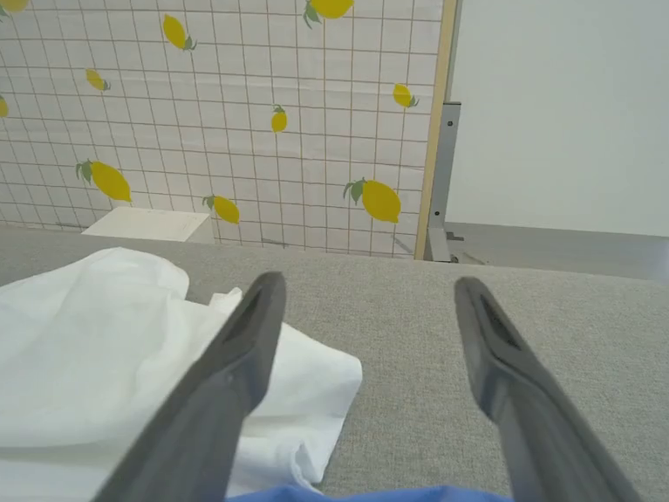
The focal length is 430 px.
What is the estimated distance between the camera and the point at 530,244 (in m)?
1.065

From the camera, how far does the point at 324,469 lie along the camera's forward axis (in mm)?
205

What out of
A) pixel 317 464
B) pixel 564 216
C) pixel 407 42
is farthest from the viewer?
pixel 564 216

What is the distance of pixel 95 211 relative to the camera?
39.38 inches

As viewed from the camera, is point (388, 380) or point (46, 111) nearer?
point (388, 380)

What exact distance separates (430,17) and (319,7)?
0.610 feet

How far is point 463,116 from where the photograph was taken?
0.915 meters

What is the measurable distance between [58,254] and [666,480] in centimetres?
47.0

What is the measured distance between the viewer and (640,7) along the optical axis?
0.755 m

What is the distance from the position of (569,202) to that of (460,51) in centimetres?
43.5

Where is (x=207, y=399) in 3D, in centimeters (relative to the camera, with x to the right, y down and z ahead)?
(-2.1, 2.4, 7.0)

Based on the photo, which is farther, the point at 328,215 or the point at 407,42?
the point at 328,215

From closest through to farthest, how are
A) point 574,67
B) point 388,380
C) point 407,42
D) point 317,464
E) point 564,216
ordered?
point 317,464, point 388,380, point 407,42, point 574,67, point 564,216

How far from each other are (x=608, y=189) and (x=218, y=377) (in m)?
1.097

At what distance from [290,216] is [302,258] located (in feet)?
1.772

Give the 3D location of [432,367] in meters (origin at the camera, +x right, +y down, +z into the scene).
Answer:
(0.061, 0.073, 0.263)

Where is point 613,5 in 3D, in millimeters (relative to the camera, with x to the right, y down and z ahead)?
(525, -462, 762)

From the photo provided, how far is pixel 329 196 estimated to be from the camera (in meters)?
0.885

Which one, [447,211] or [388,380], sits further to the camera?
[447,211]

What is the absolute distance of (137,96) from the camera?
0.841m

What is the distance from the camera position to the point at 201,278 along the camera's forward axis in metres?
0.352

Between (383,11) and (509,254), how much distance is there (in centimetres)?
66.8

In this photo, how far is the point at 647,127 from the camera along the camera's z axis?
2.829 ft
